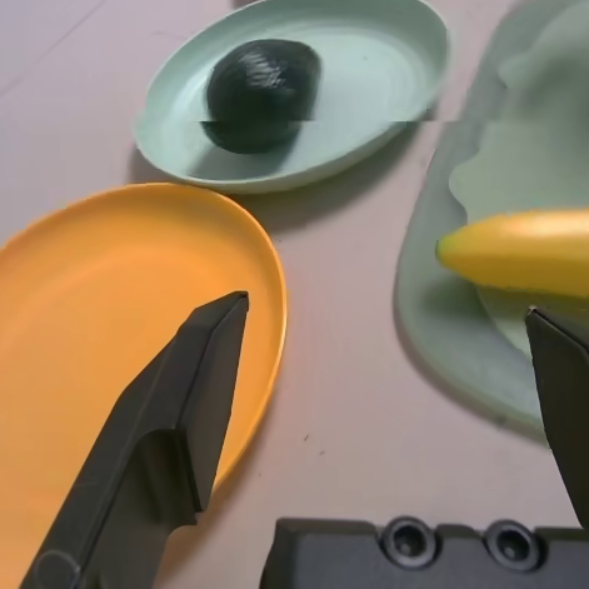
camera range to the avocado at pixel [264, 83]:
25.9 cm.
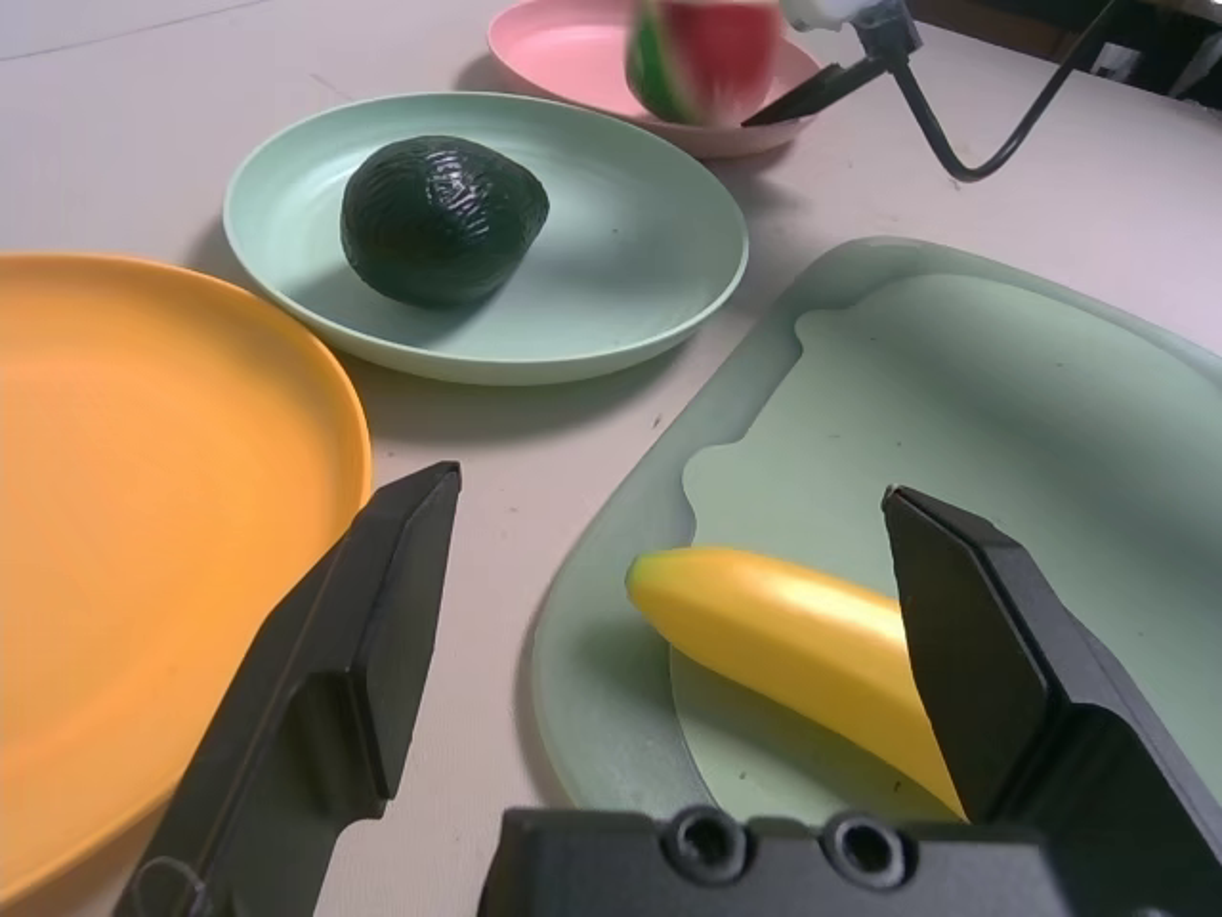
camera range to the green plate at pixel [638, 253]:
32.0 cm.
